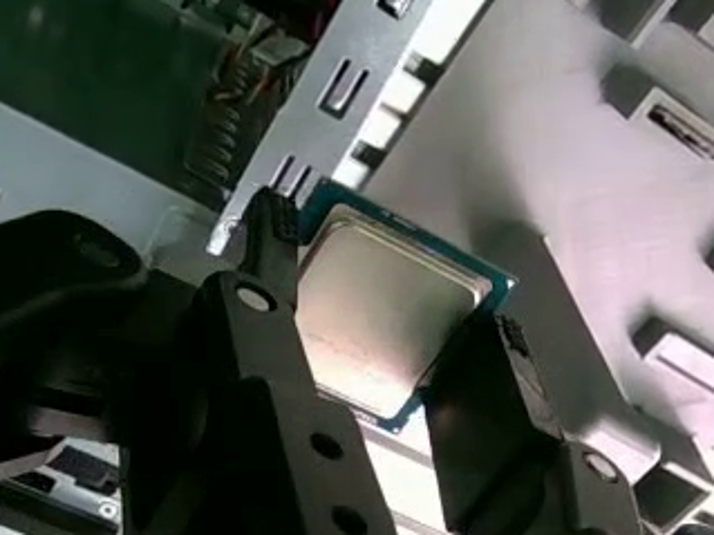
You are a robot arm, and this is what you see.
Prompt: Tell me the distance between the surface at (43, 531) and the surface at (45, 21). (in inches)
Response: 5.5

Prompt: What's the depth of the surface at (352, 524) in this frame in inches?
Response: 3.1

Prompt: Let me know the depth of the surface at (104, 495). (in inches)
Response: 8.9

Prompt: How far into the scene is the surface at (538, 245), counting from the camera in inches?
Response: 14.6

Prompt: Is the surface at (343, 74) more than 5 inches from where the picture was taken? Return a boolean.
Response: True

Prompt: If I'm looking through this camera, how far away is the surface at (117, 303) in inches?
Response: 4.1

